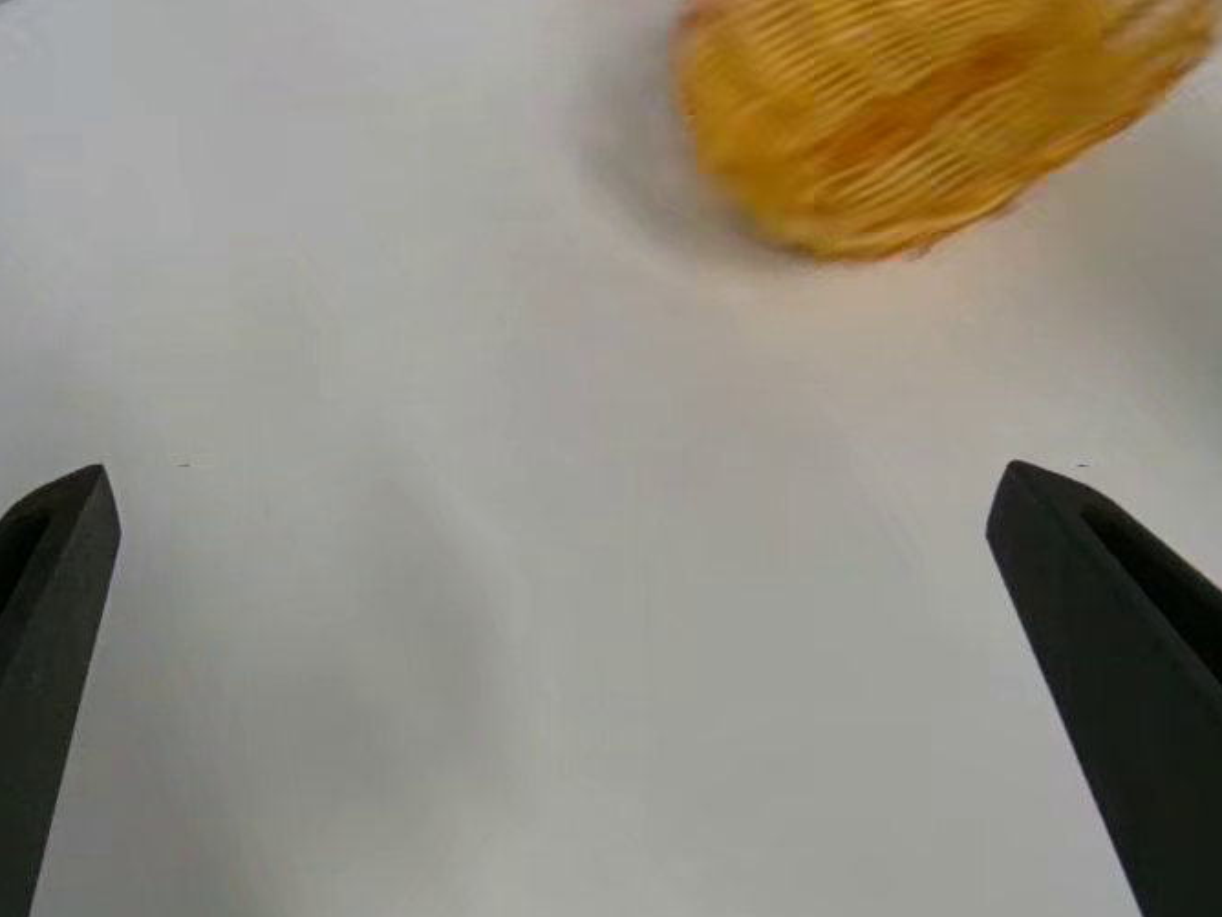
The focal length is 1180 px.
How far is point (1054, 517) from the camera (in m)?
0.113
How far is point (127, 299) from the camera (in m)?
0.376
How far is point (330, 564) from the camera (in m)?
0.331
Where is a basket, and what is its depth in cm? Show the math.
Position in the image: (939, 39)
Endpoints: (678, 81), (1199, 61)
Span in the image = √((1199 - 678)² + (81 - 61)²) = 521 px
Actual span ≈ 14.8 cm
Distance = focal length × actual span / span in the image = 1180 × 14.8 / 521 = 33.5 cm
